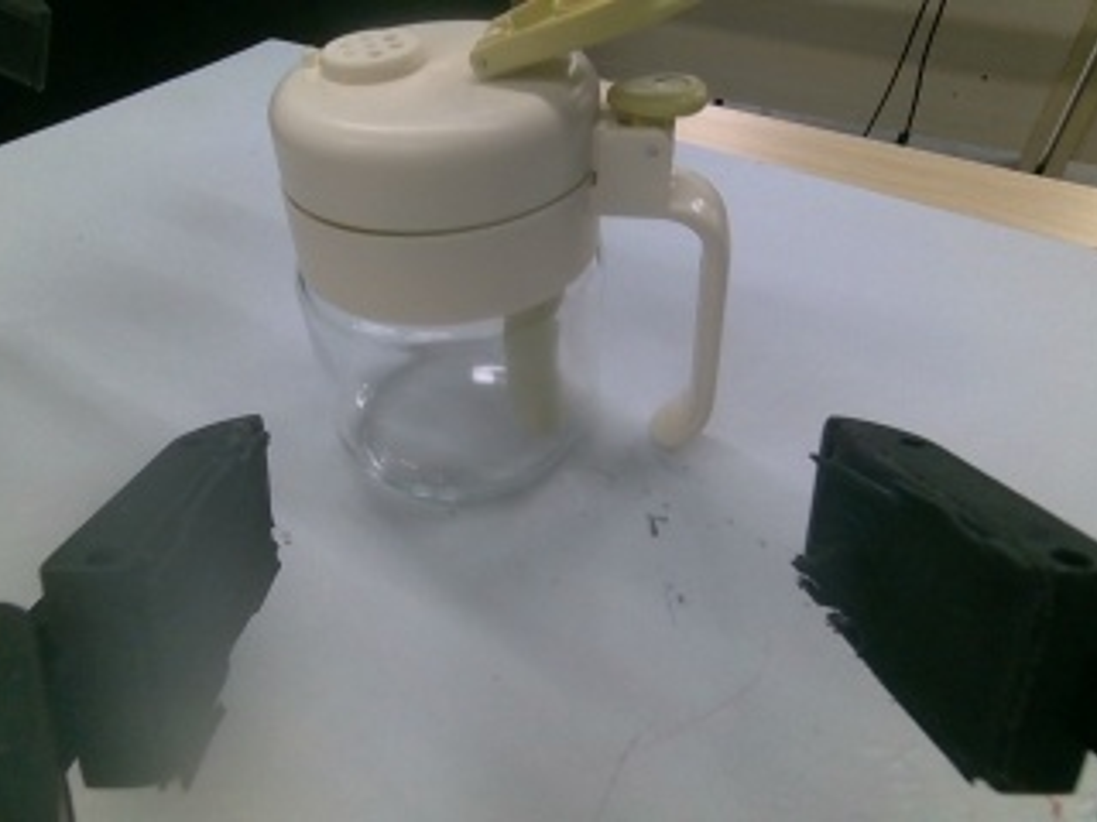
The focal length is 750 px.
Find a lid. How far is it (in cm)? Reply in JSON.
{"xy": [426, 148], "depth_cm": 14.8}
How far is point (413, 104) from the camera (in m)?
0.154
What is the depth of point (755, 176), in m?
0.355
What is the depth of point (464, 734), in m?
0.172
